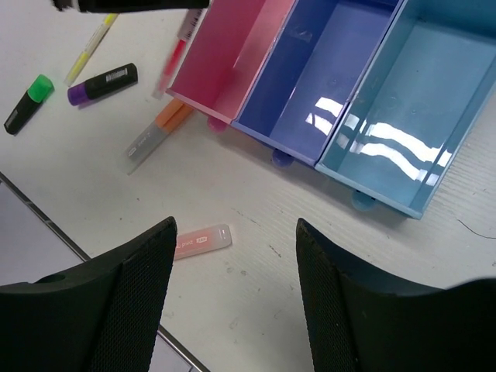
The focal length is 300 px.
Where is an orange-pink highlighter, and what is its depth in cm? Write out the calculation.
Position in the image: (200, 239)
Edges: (198, 230), (204, 252)
Size in the image = √((204 - 198)² + (252 - 230)²) = 23 px
Physical size ≈ 2.4 cm
Depth = focal length × physical size / size in the image = 300 × 2.4 / 23 = 31.3 cm
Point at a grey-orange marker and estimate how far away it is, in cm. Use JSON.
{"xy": [155, 133], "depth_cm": 34.7}
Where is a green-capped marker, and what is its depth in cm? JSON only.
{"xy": [23, 105], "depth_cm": 43.9}
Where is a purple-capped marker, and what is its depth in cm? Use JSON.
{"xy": [101, 84], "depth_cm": 38.3}
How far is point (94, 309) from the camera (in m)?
0.07
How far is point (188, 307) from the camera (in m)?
0.32
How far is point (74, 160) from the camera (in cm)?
41.0
